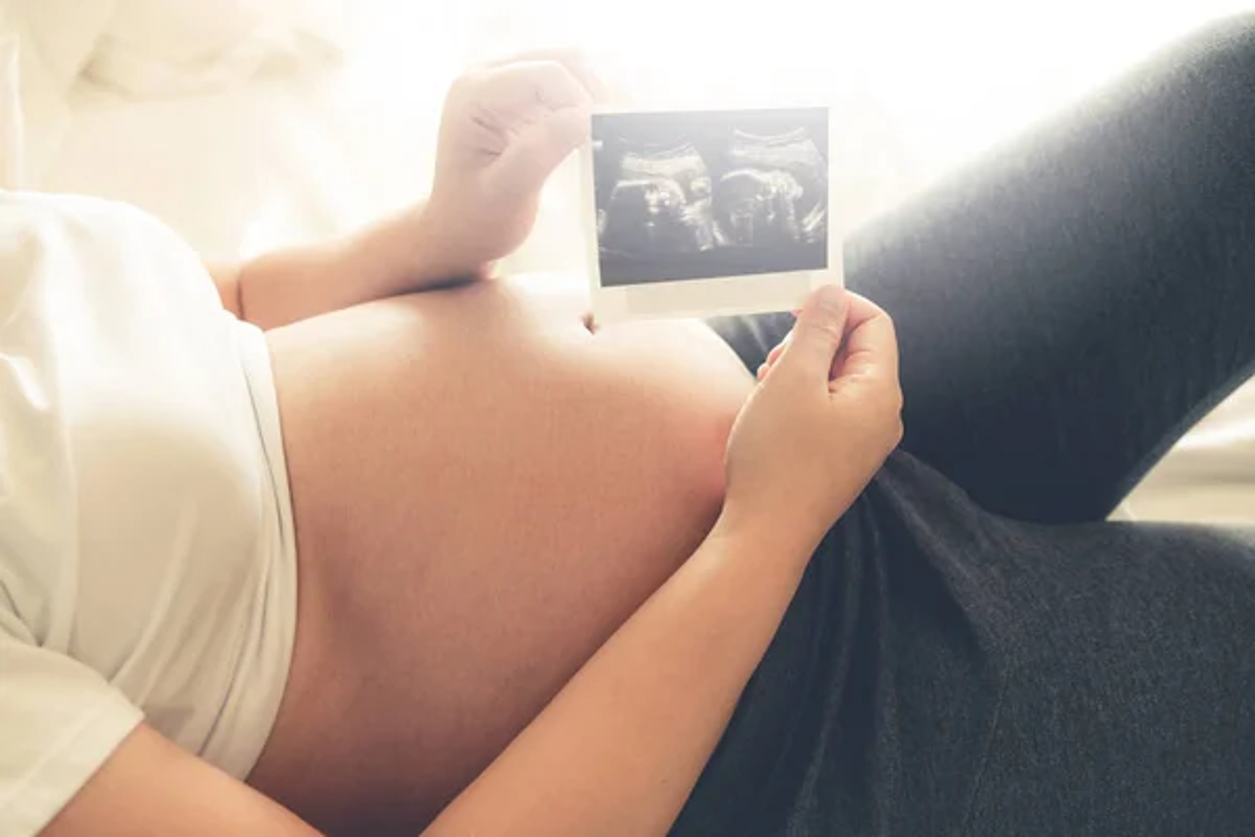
Seen from the camera, the ultrasound photo at 710,193 lies at a depth of 63.9 centimetres.
Seen from the camera, the spot at pixel 1044,660 lies at a depth of 60.2 centimetres.
Seen from the camera, the spot at pixel 774,252 lies at a depth of 64.7 centimetres.
Seen from the camera, the spot at pixel 419,122 lies at a depth of 91.9 centimetres.
